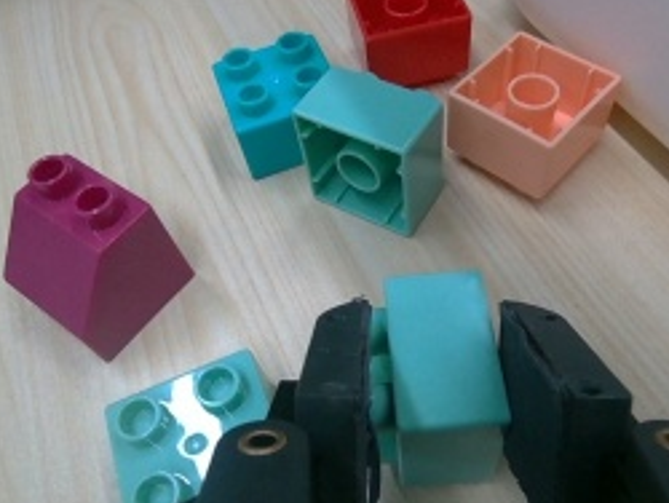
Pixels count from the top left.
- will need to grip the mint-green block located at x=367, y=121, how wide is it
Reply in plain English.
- 40 mm wide.
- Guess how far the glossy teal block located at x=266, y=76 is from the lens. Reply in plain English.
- Roughly 164 mm from the viewpoint.
